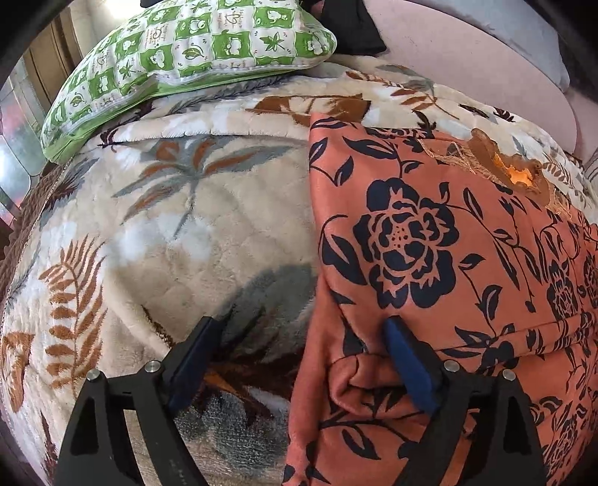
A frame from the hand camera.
From where the picture was taken, the spot at <303, 400> is about 3.3 inches away.
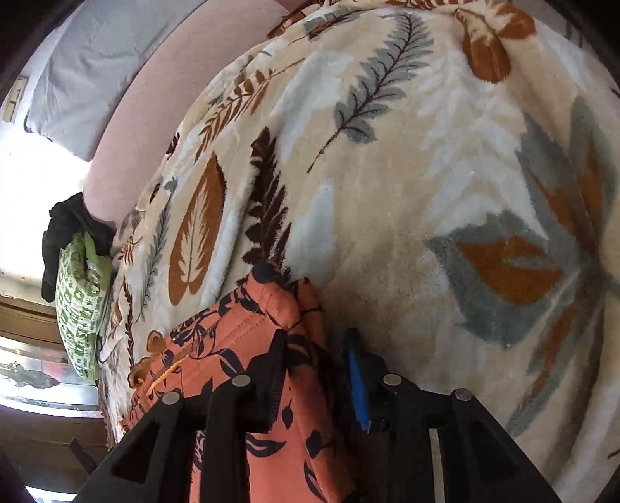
From where the picture was taken, the spot at <357, 176> is about 5.3 inches away.
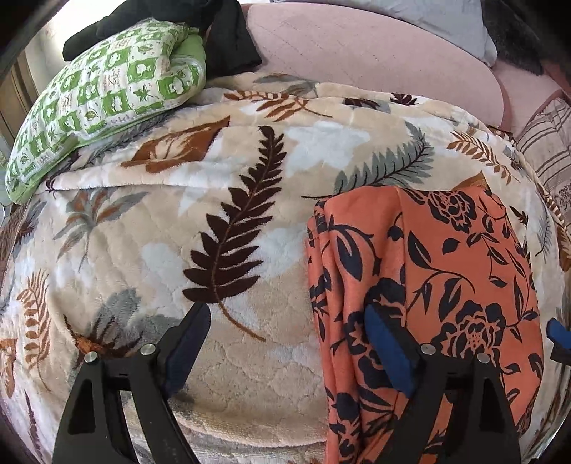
From where the picture was taken, the spot at <169, 337> is about 3.1 inches away.
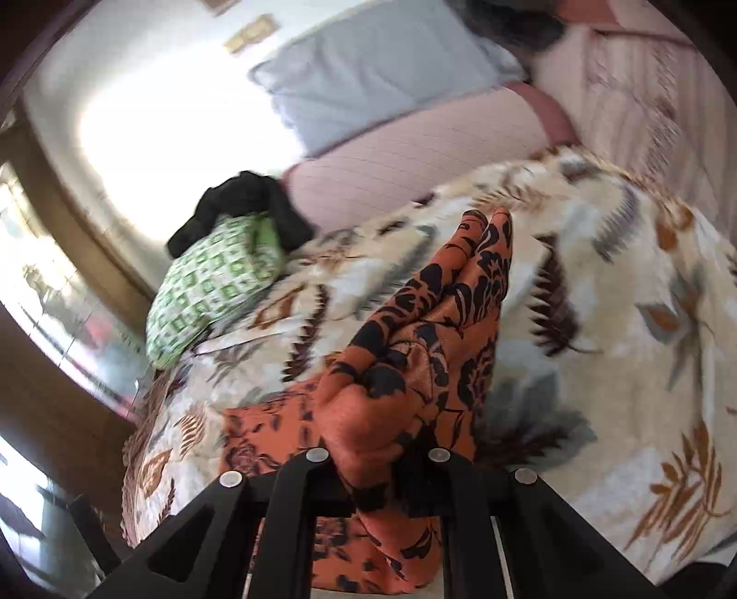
From where the picture was taken, the spot at <490, 149> is about 19.3 inches away.
